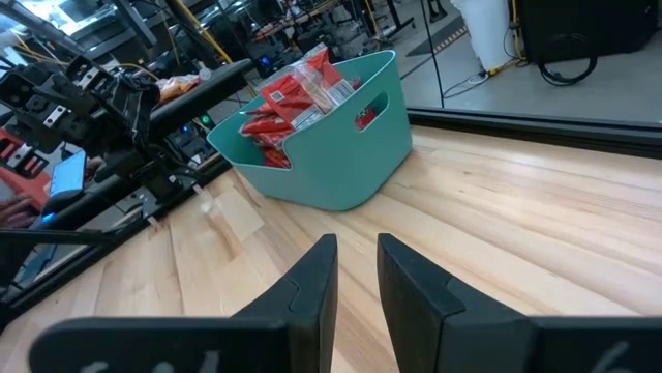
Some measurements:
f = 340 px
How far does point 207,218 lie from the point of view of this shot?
56.7 centimeters
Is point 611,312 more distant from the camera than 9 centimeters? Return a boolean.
True
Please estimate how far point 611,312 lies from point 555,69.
237.1 centimeters
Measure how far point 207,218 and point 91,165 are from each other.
81.0 centimeters
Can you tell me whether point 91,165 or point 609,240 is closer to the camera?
Point 609,240
